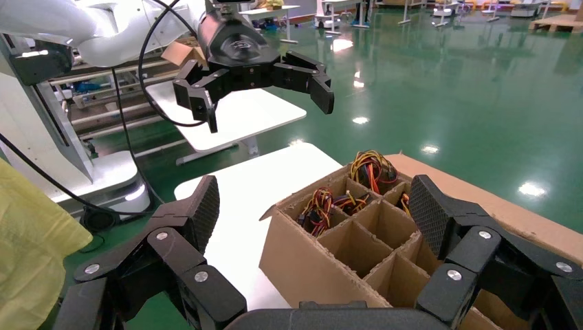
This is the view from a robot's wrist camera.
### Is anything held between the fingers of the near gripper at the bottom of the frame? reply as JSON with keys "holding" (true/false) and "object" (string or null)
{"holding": false, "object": null}

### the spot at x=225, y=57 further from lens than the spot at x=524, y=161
no

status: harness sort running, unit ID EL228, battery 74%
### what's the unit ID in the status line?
EL228

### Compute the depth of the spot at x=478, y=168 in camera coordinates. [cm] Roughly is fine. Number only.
206

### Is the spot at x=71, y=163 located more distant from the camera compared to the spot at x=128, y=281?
yes

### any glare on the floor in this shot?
Yes, the shiny green floor shows several bright reflections of the lights.

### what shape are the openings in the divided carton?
They're roughly square cells laid out in a grid.

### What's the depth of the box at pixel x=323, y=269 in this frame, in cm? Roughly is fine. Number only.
45

